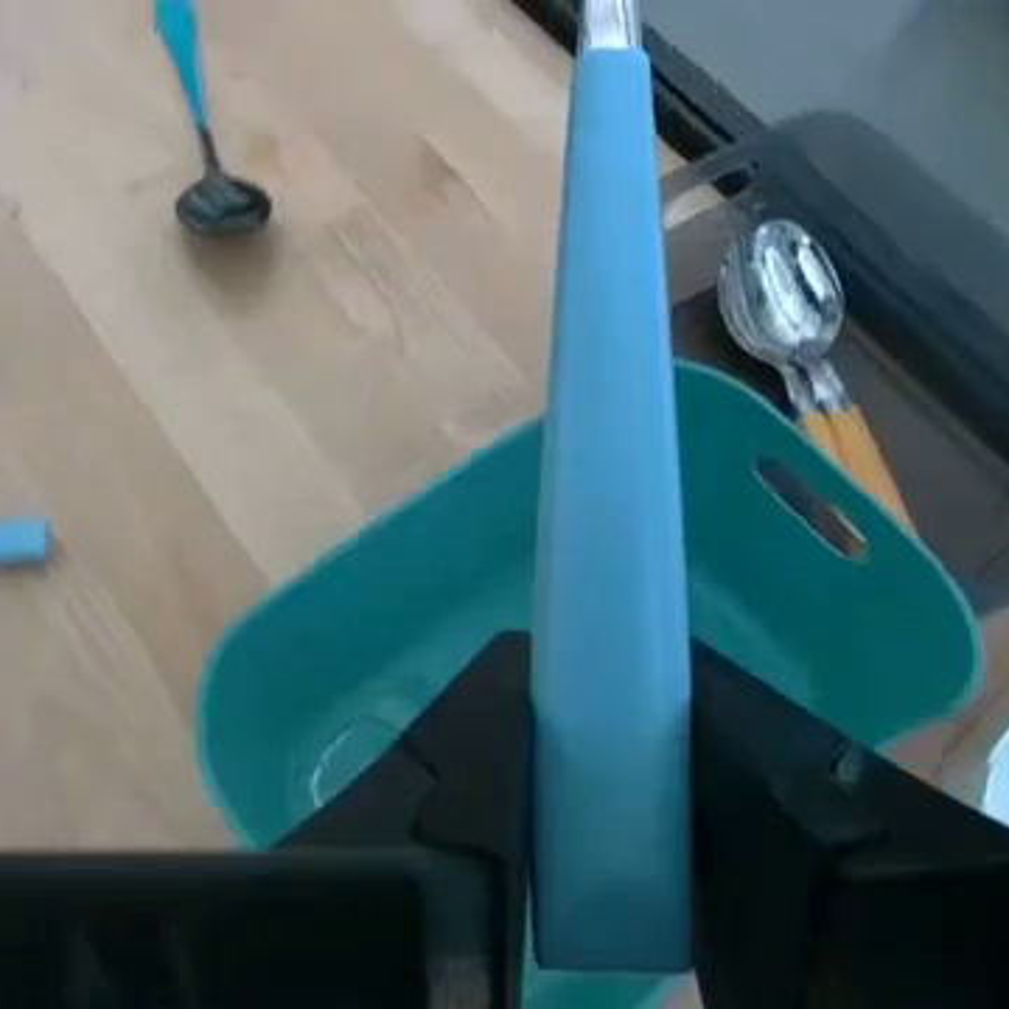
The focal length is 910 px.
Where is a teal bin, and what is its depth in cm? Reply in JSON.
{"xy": [833, 612], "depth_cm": 31.1}
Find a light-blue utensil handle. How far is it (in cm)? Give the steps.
Position in the image: (609, 671)
Endpoints: (542, 511), (679, 511)
Size in pixels = 679 - 542 = 137 px
Actual size ≈ 1.4 cm
Distance from the camera = focal length × actual size / size in pixels = 910 × 1.4 / 137 = 9.3 cm
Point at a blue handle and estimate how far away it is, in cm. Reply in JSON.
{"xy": [177, 46], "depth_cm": 46.6}
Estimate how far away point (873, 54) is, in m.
2.11
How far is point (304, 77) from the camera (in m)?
0.47
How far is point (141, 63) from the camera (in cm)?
45.7
